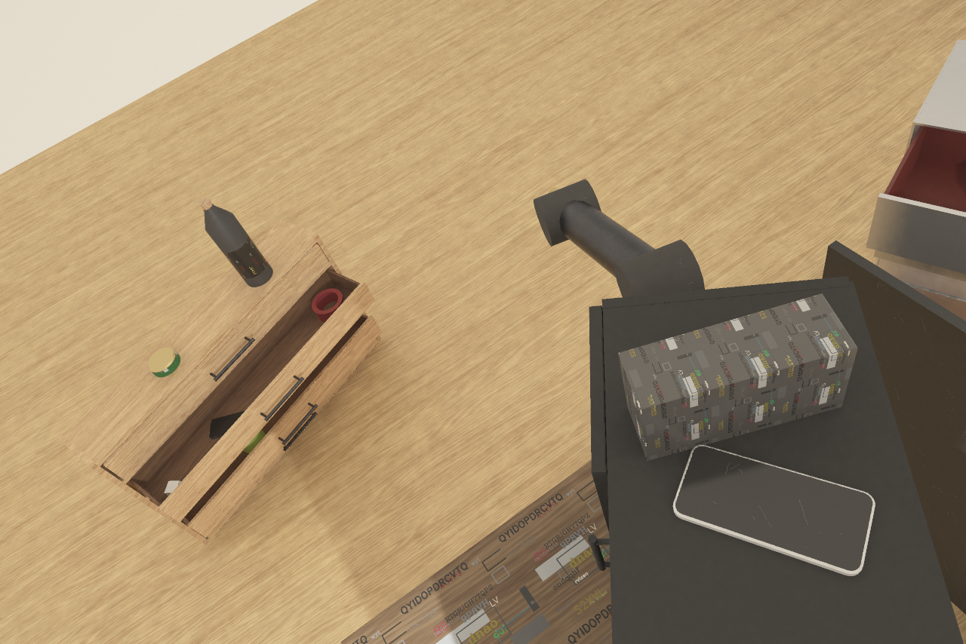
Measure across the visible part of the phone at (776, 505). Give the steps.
True size ~ 7.2 cm
Opposite edges: (763, 547), (789, 469)
Apparent size = sqrt((789 - 763)**2 + (547 - 469)**2) = 82 px
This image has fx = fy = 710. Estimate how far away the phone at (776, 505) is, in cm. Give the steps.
Depth = focal length * true size / apparent size = 710 * 7.2 / 82 = 62.3 cm
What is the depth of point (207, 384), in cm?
206.5
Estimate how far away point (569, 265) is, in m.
2.64
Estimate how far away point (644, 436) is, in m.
0.63
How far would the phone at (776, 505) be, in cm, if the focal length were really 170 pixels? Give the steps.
Depth = focal length * true size / apparent size = 170 * 7.2 / 82 = 14.9 cm
